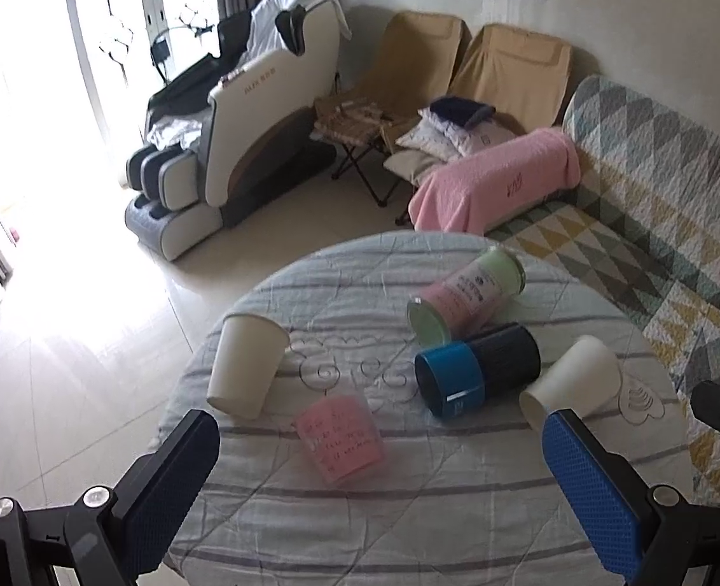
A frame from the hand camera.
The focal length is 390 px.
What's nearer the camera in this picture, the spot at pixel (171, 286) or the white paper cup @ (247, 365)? the white paper cup @ (247, 365)
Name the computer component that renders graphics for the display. The GPU (graphics processing unit)
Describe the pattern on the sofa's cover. Multicoloured triangles and diamonds
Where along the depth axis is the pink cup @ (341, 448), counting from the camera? approximately 28.7 centimeters
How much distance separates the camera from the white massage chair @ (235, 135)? approximately 152.9 centimeters
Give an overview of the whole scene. A two-fingered gripper with blue pads is over a round, cloth-covered surface with several cups and cylindrical containers lying or standing on it. Behind it is a living area with a massage chair, two tan folding chairs, and a sofa with a geometric cover. Bright light comes in from the left across a pale tiled floor.
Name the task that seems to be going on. Picking up or sorting cups and containers
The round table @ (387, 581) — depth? approximately 24.8 centimeters
